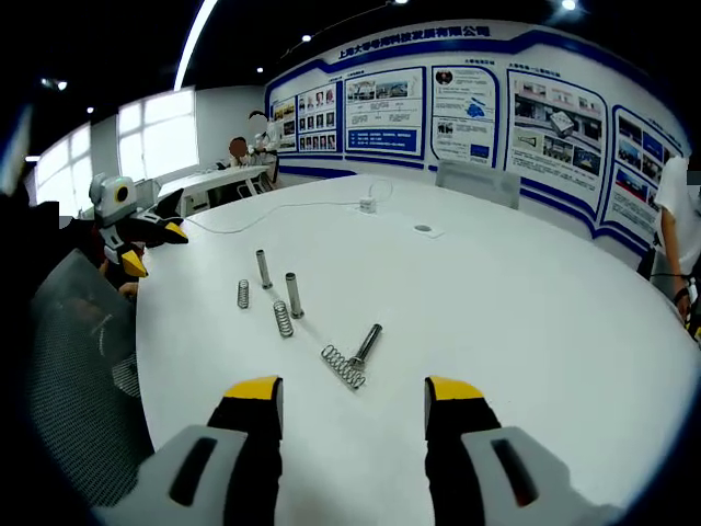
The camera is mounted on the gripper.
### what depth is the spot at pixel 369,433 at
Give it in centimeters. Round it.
About 15 centimeters from the camera.

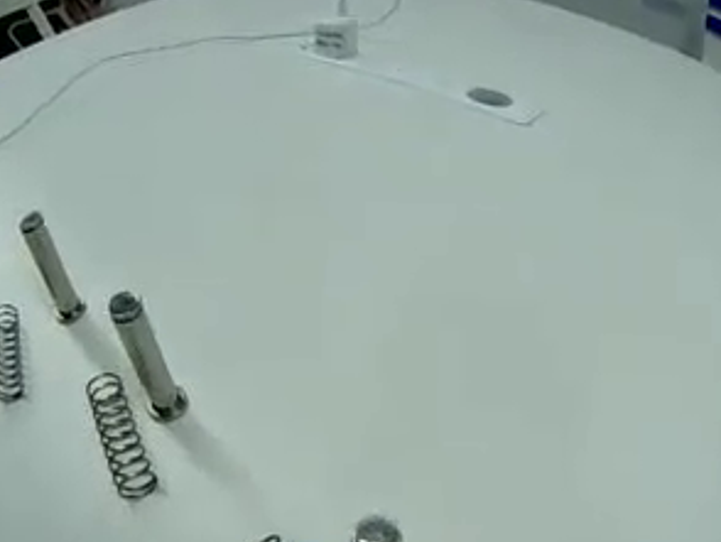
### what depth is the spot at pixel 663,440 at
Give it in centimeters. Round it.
About 18 centimeters from the camera.

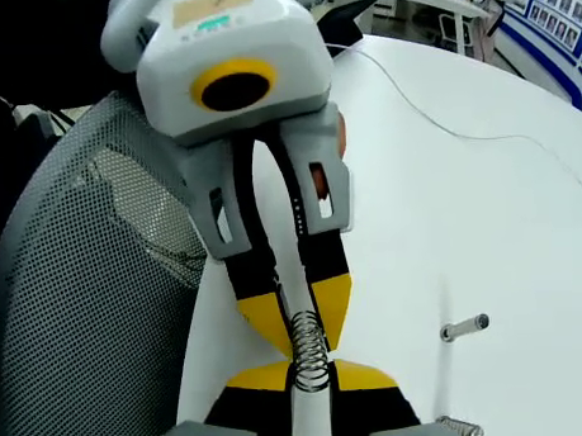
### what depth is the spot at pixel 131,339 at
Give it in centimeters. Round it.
About 20 centimeters from the camera.

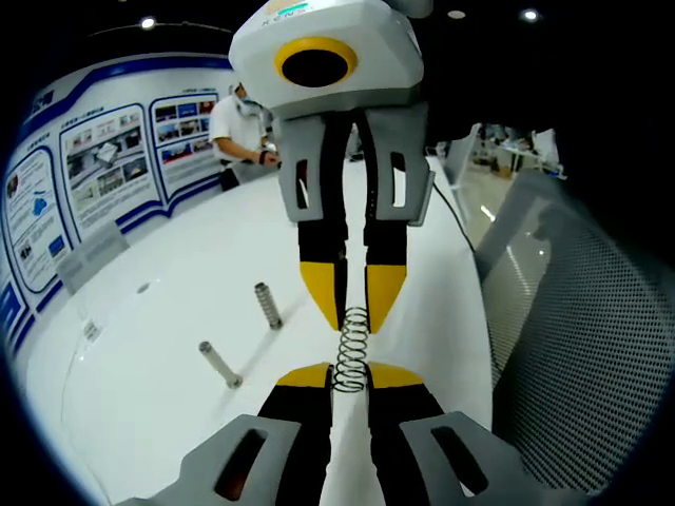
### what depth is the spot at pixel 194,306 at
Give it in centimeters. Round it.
About 28 centimeters from the camera.

